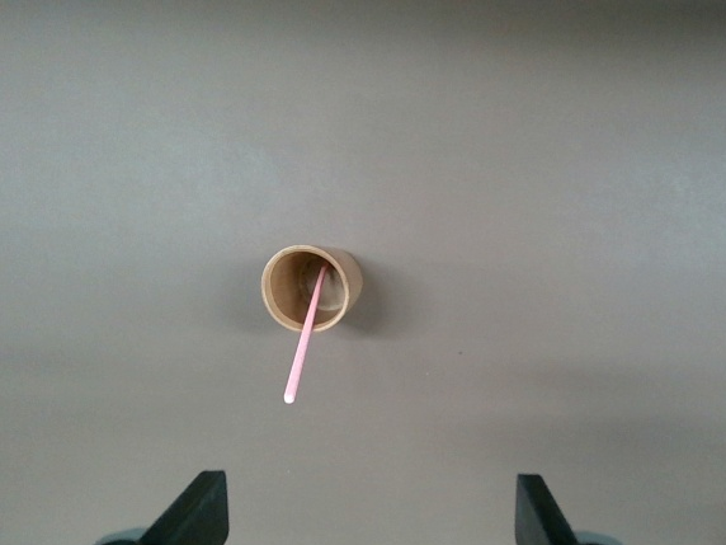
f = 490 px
After applying np.flipud to the image, which would appear higher, the tan cup @ column 292, row 272 or the pink chopstick @ column 295, row 377? -> the pink chopstick
Pulling a blind down over this picture from the top, which disappears first: the tan cup @ column 292, row 272 or the pink chopstick @ column 295, row 377? -> the tan cup
